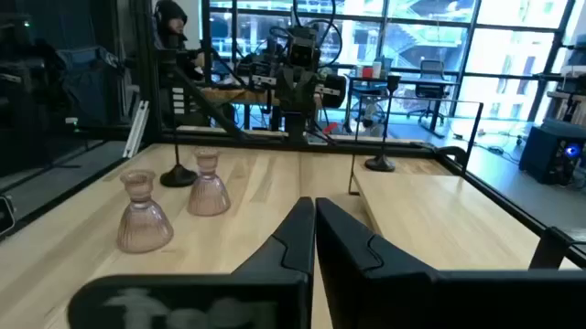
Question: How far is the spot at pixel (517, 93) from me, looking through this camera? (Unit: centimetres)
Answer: 360.7 centimetres.

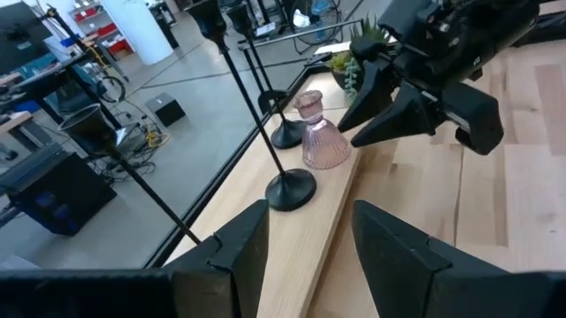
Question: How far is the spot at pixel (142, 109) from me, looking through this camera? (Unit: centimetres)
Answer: 359.5 centimetres.

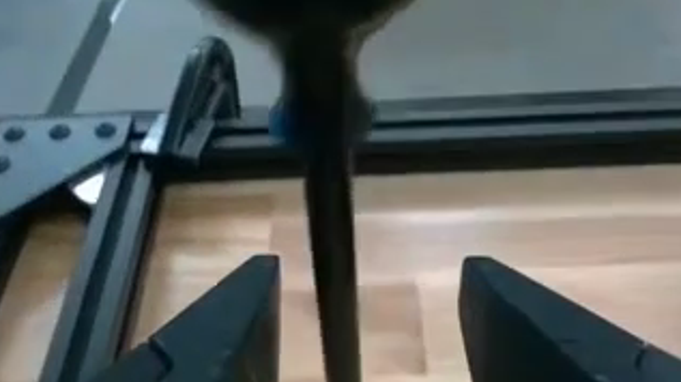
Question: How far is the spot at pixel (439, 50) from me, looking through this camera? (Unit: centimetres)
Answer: 190.3 centimetres.

